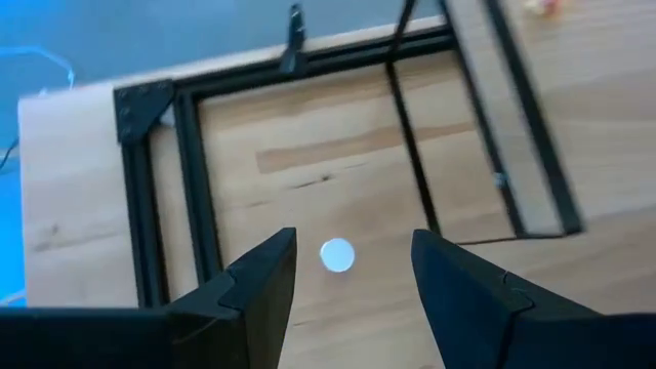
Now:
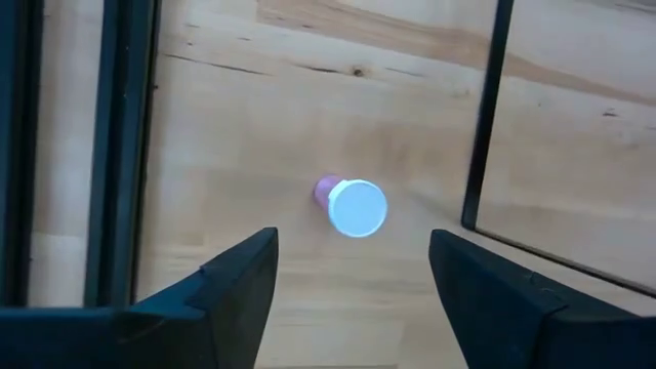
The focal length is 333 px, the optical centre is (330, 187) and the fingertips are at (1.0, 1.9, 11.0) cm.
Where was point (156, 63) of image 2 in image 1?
[215, 219]
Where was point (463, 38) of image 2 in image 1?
[383, 132]
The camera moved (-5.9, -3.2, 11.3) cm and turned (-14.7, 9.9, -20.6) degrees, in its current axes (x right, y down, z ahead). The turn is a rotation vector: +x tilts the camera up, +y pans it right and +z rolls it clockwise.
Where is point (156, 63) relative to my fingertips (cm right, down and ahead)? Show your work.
Same point in image 1: (215, 219)
Lens distortion: small, but the parallax is too slight for a reliable depth
Depth by eye ≈ 18.2 cm
Right of the camera ≈ -9.6 cm
Down from the camera ≈ -6.9 cm
Offset = (right, down, depth) - fingertips = (-9.6, -6.9, 18.2) - (1.0, 1.9, 11.0) = (-10.6, -8.8, 7.2) cm
Would the fingertips close on that exact spot? no
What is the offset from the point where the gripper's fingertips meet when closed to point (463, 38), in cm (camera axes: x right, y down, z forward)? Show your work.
Same point in image 1: (383, 132)
Lens distortion: small
Corrected for the turn = (383, 132) rotated by (14.7, -9.9, 20.6) degrees = (360, 56)
Disparity in x = 360 - 463 = -103 px
Pixels from centre = 360 - 330 = 30 px
Depth = (focal length · move right - pixels from centre · move ahead) / disparity = (333 · (-5.9) - 30 · 11.3) / (-103) = (-1964.7 - 339) / (-103) = -2303.7 / (-103) = 22.4 cm
Right of the camera ≈ 9.0 cm
Down from the camera ≈ -10.1 cm
Offset = (right, down, depth) - fingertips = (9.0, -10.1, 22.4) - (1.0, 1.9, 11.0) = (8.0, -12.0, 11.4) cm
Would the fingertips close on that exact spot? no
